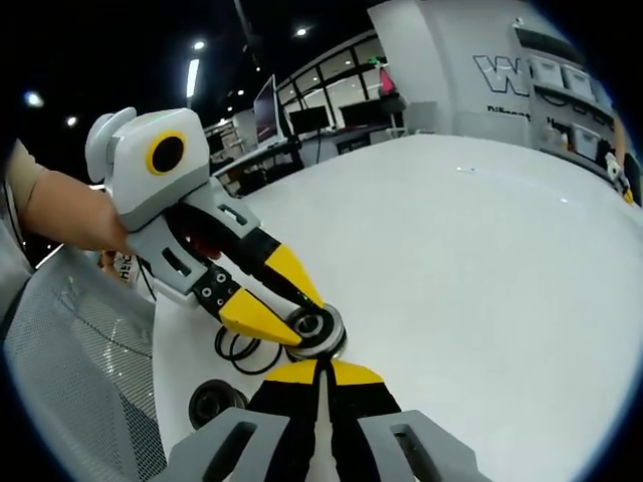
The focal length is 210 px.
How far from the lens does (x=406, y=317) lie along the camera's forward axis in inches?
5.38

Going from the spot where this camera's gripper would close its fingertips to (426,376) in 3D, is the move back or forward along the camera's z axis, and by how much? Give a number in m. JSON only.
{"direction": "back", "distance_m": 0.027}

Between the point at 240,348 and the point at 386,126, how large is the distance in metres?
2.406

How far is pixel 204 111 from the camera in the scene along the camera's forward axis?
303.1 centimetres

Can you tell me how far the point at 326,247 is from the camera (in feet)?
0.776

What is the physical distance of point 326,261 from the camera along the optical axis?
21.5 centimetres

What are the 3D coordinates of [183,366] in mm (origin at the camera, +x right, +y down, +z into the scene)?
(-127, 100, 142)

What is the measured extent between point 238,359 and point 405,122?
97.50 inches

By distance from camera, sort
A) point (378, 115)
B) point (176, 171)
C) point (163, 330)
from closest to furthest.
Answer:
point (176, 171) → point (163, 330) → point (378, 115)

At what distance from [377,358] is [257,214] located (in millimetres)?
356

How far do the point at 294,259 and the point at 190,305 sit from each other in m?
0.072

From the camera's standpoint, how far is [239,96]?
125.07 inches

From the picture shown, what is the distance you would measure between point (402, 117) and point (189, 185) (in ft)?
7.833

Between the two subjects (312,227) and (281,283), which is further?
(312,227)

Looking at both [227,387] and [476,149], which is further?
[476,149]

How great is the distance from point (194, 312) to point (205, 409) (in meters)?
0.137

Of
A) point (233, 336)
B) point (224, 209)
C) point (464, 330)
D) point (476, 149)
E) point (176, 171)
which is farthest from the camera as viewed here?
point (476, 149)

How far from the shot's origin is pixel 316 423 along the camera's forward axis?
92 millimetres

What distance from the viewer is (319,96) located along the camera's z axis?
3.072m

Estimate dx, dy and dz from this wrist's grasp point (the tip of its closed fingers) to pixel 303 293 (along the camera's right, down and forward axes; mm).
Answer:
(-16, -38, 6)

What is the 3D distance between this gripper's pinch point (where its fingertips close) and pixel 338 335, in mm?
15

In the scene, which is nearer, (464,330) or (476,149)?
(464,330)

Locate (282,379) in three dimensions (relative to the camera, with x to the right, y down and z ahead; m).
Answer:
(-0.018, 0.055, 0.082)

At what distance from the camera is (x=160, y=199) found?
0.093 m

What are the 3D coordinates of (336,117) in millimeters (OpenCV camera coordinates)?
(216, -2411, 3168)

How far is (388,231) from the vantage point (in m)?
0.232

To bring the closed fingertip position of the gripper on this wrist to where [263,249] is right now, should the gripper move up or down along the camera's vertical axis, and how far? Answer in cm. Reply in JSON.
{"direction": "up", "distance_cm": 6.5}
